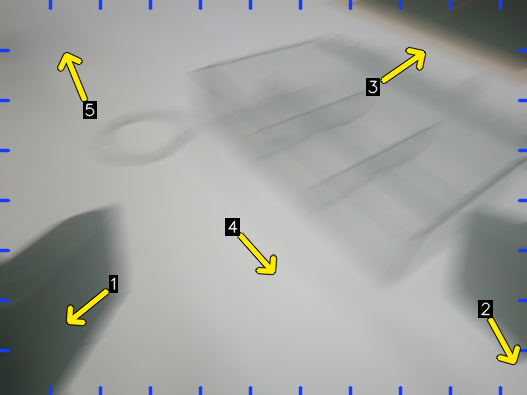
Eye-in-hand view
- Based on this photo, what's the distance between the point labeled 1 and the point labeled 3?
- The distance is about 0.452 meters.
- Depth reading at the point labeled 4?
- About 0.191 meters from the camera.
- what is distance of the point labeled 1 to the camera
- Its depth is about 0.066 meters.
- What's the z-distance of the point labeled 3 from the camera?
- It's 0.415 meters away.
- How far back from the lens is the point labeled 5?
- It's 0.342 meters away.
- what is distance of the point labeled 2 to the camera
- 0.170 meters or so.
